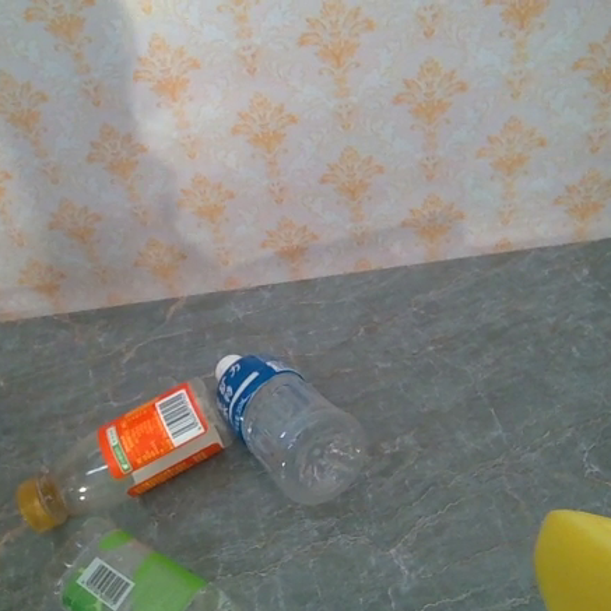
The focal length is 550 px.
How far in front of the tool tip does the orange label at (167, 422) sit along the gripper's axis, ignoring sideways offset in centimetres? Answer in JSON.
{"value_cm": 25.1}
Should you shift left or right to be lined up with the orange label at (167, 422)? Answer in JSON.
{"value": "left"}
